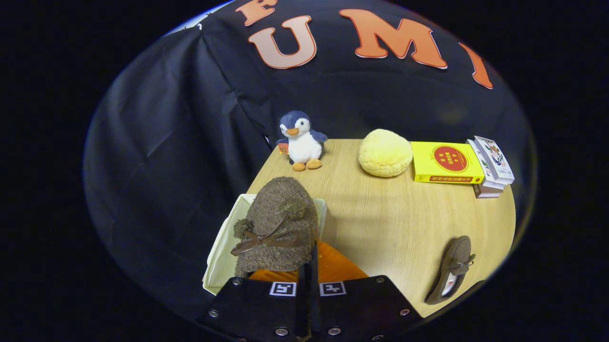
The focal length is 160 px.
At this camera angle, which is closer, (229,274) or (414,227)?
(229,274)

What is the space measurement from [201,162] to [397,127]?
0.973 meters

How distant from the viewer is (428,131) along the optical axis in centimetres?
49.3

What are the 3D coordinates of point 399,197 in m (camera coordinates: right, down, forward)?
(0.256, 0.067, 0.386)

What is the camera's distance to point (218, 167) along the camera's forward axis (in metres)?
0.826

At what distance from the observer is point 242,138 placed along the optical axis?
0.868 metres

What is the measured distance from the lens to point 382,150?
387 millimetres

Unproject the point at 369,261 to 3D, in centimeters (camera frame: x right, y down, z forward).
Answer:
(13.8, 22.4, 29.0)

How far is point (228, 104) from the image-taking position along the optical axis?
70.6cm

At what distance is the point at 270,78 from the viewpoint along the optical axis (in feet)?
1.990

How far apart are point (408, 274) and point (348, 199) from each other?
0.963ft

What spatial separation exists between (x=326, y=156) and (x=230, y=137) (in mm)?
579

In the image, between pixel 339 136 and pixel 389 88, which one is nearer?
pixel 389 88

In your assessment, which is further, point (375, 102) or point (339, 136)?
point (339, 136)

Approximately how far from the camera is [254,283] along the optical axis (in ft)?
0.205

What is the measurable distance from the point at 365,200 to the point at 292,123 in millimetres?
338

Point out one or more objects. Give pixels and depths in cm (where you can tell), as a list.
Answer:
- cream storage box (223, 247): 25.9 cm
- plush penguin (301, 140): 50.2 cm
- brown shoe (452, 269)
- yellow bun-shaped cushion (385, 153): 38.3 cm
- wooden table (380, 223): 35.2 cm
- yellow book (445, 163)

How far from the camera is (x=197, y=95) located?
0.558 metres
